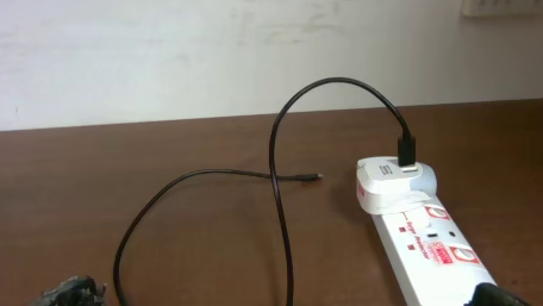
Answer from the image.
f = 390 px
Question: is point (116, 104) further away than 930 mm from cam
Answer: Nope

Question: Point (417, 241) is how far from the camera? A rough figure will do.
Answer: 315 mm

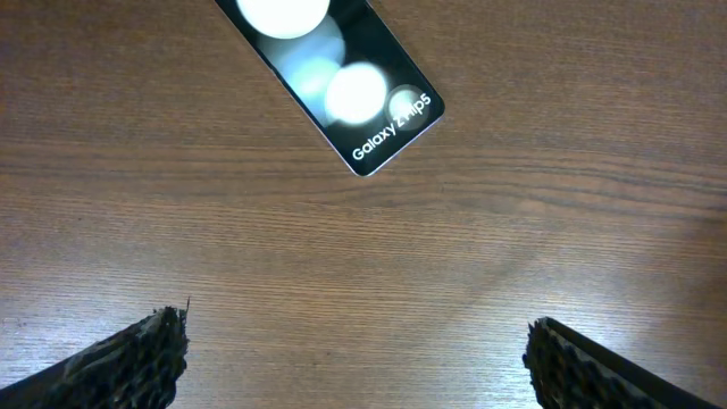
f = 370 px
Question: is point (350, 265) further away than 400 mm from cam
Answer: Nope

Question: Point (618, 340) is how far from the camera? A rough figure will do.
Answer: 257 mm

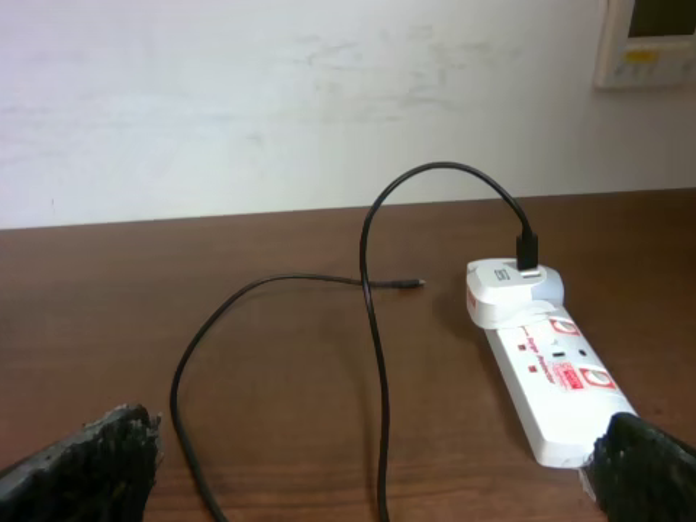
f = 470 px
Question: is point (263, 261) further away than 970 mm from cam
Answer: Nope

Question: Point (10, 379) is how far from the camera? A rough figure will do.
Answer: 378 mm

